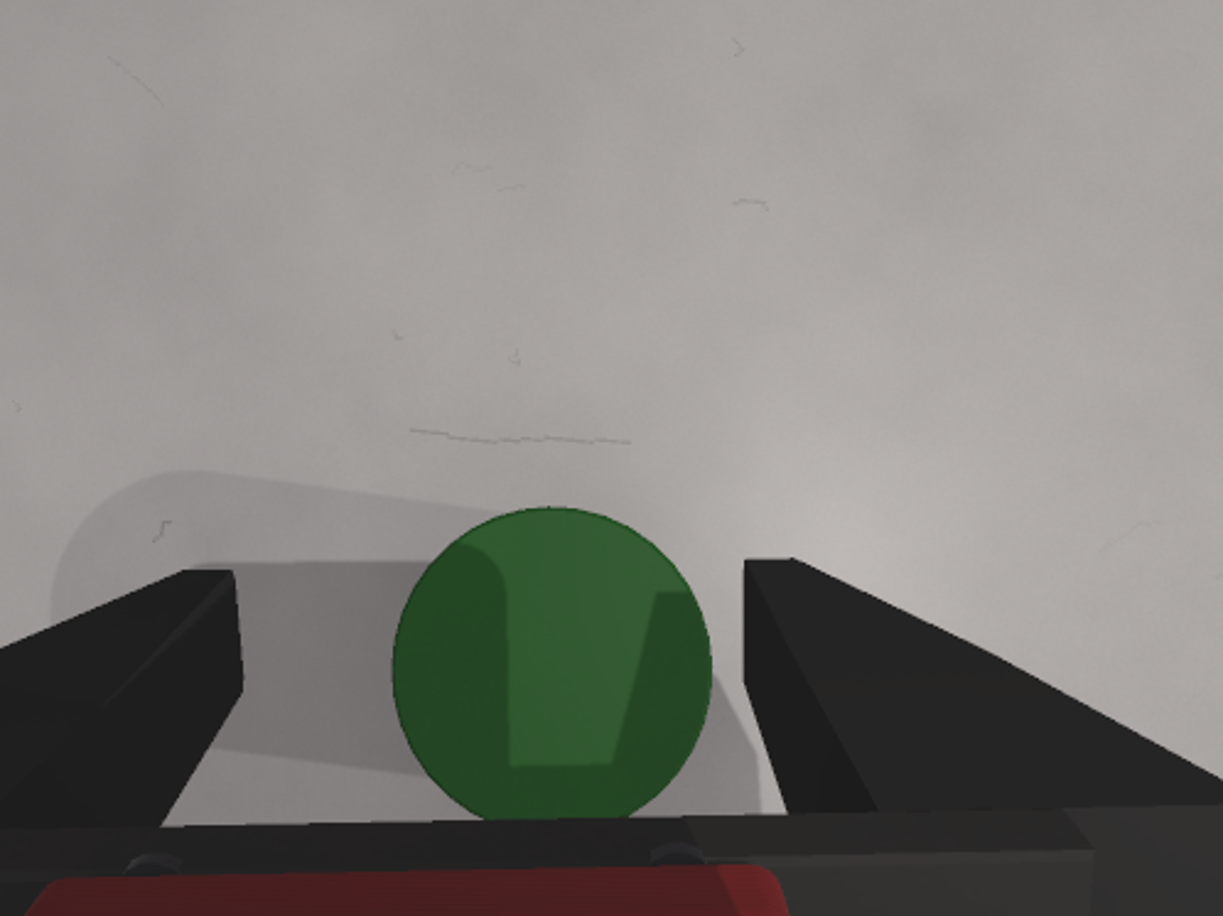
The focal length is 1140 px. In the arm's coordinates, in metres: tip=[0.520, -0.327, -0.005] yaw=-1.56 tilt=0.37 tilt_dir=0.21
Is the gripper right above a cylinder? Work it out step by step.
Cylinder: at (551, 669)
Spot straight below the gripper: (541, 617)
Offset right in the image ≈ 0.002 m
Offset up in the image ≈ -0.008 m
Image right, in the arm's axes = (cos(yaw), sin(yaw)) = (cos(-1.56), sin(-1.56)) = (0.011, -1.000)
Image up, in the arm's axes = (-sin(yaw), cos(yaw)) = (1.000, 0.011)
Move = offset right × image right + offset up × image up = 0.002 × (0.011, -1.000) + (-0.008) × (1.000, 0.011) = (-0.008, -0.002) m
Target = tip + move = (0.520, -0.327) + (-0.008, -0.002) = (0.512, -0.329) m
Length of the move = √((-0.008)² + (-0.002)²) = 0.008 m
Lined up (within 0.02 m)? 0.008 < 0.02, so yes
